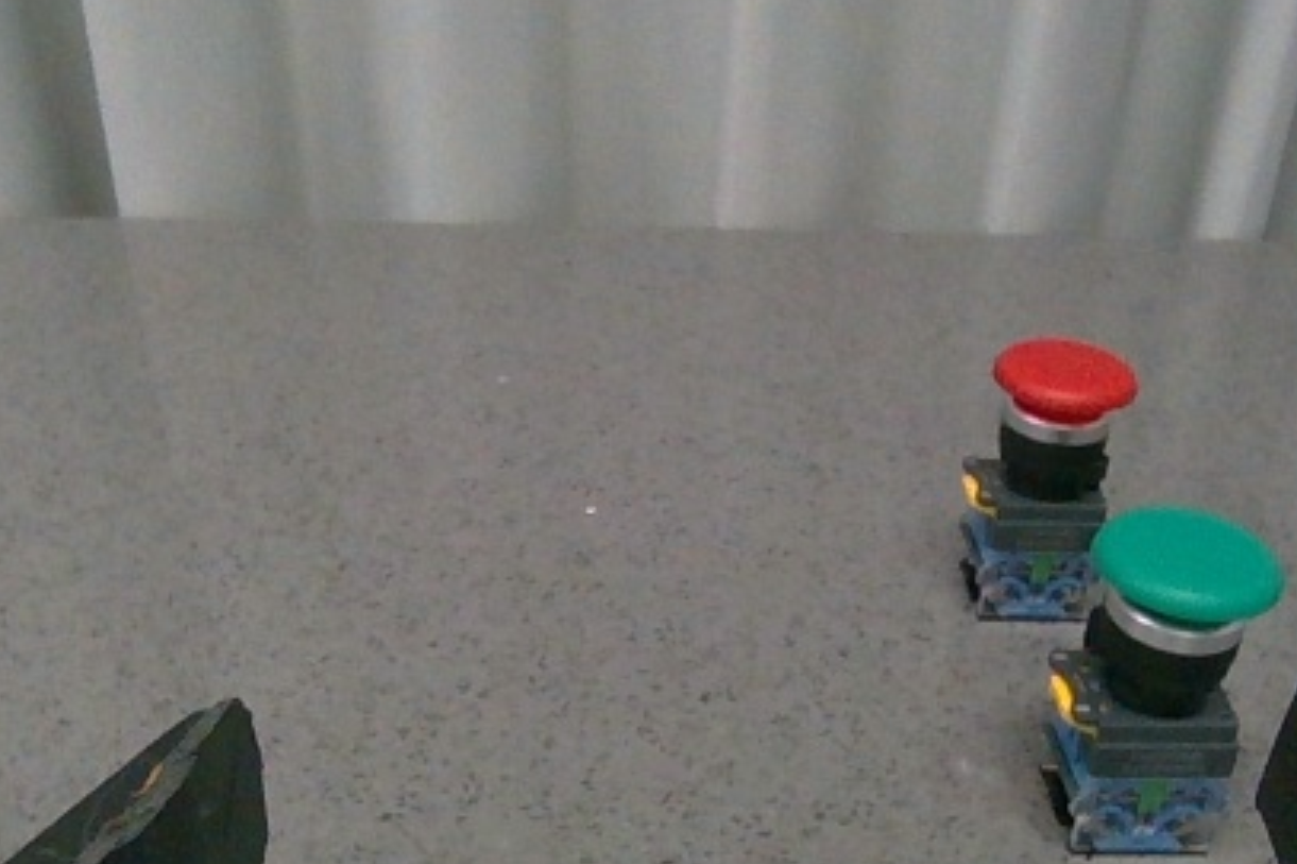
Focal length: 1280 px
[request] the spot where the red button at (1059, 380) is: what camera-relative move (left/right, up/down, forward/back) gets the green button at (1187, 565) there? Answer in mm.
[reply] 1 mm left; 43 mm up; 77 mm forward.
[request] Is the red button at (1059, 380) wider than a width of 70 mm?
[reply] Nope.
[request] If the fingers spread to 20 mm, is the green button at (1187, 565) narrow enough for them?
[reply] Nope.
